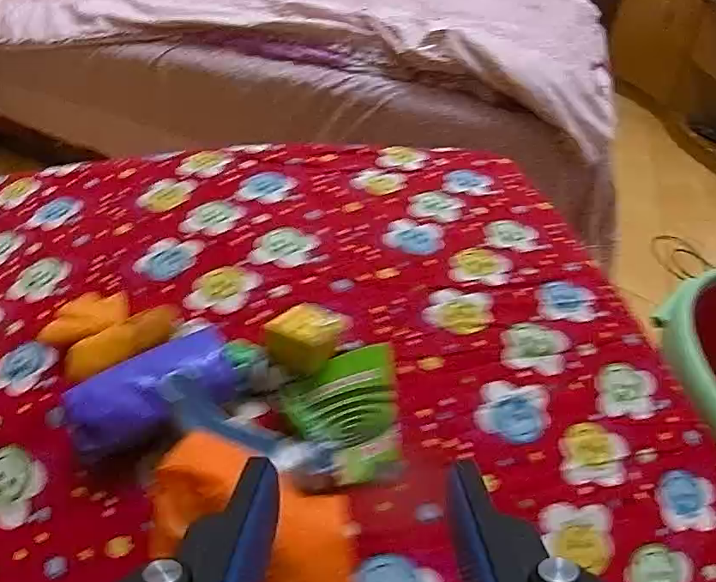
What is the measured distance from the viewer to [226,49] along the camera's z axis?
3.238 ft

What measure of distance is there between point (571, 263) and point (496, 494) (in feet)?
0.64

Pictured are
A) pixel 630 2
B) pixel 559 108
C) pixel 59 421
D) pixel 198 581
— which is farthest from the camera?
pixel 630 2

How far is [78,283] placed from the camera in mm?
290

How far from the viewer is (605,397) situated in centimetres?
26.2

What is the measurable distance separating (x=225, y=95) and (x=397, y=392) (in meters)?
0.90

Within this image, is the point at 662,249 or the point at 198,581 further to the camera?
the point at 662,249

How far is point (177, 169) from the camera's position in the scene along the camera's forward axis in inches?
15.40

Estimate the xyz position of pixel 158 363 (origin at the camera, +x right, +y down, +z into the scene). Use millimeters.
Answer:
(-86, 30, 213)

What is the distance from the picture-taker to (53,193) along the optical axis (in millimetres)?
360

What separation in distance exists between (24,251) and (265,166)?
19.5cm

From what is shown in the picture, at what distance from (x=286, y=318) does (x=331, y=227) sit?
0.12 meters

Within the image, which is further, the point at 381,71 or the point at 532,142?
the point at 381,71

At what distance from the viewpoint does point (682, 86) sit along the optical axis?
2.25m

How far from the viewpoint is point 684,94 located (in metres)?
2.25

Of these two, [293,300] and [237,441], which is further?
[293,300]

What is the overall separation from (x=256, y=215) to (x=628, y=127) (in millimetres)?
2472

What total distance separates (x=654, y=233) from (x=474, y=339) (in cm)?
156.8

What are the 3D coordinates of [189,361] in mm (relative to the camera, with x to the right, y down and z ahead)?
(-72, 29, 216)

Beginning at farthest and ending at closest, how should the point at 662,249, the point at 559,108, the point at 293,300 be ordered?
the point at 662,249 → the point at 559,108 → the point at 293,300

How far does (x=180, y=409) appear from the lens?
19.2 cm

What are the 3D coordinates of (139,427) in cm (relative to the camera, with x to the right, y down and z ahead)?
(-9.0, 5.4, 19.7)

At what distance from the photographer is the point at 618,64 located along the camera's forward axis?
260.3 centimetres
